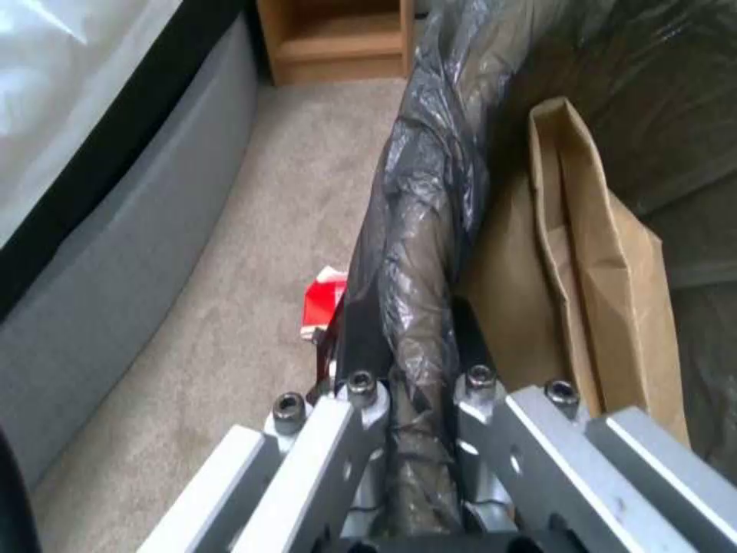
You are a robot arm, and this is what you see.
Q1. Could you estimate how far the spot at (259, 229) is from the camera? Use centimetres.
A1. 79.7 cm

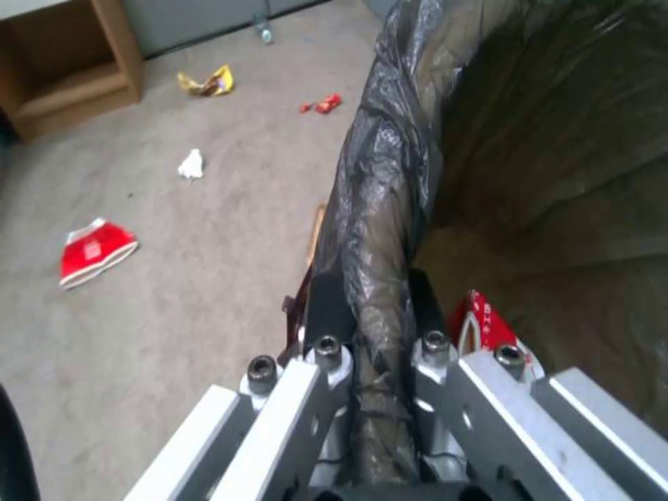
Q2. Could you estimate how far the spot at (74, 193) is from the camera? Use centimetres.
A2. 97.1 cm

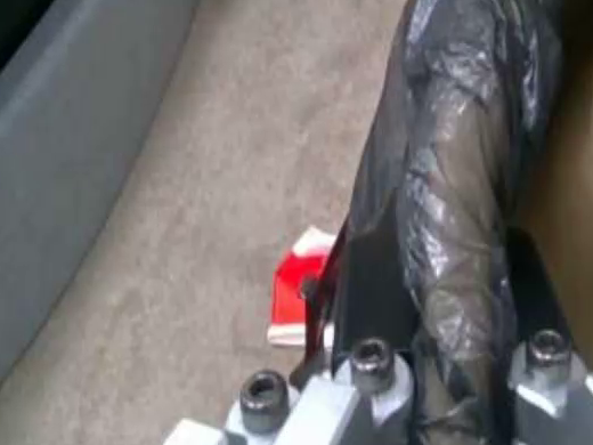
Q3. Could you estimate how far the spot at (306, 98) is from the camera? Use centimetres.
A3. 80.4 cm

